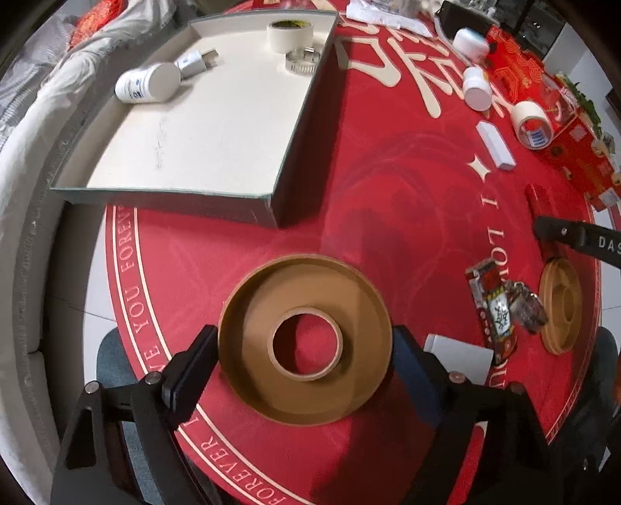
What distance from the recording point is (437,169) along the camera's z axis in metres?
0.141

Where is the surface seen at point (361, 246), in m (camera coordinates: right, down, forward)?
(0.031, -0.011, 0.127)

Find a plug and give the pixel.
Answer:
(195, 62)

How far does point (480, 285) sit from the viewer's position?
0.369ft

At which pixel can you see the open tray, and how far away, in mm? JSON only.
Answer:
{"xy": [271, 205], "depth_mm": 99}

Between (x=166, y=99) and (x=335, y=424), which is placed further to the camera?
(x=166, y=99)

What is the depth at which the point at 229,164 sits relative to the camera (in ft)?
0.442

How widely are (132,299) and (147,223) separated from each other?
0.050m

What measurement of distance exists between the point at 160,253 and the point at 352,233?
114 mm

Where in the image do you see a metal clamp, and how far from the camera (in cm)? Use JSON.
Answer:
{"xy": [303, 62], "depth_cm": 16.2}

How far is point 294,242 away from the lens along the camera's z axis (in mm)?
127

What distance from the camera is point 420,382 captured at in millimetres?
77

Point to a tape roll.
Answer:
(289, 33)

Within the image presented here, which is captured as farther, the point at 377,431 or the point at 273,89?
the point at 273,89

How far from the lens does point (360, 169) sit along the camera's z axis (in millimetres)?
138

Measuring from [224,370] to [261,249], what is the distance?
0.213ft

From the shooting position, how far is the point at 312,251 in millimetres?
126

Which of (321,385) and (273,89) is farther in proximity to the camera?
(273,89)

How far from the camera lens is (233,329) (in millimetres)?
111

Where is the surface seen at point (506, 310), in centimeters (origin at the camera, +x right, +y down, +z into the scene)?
(12.7, 2.8, 10.8)

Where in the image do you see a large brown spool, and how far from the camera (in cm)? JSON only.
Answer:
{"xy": [305, 345], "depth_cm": 11.6}

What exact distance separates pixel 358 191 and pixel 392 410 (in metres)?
0.127

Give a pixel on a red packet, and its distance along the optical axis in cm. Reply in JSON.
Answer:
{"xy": [493, 306], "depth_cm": 10.9}
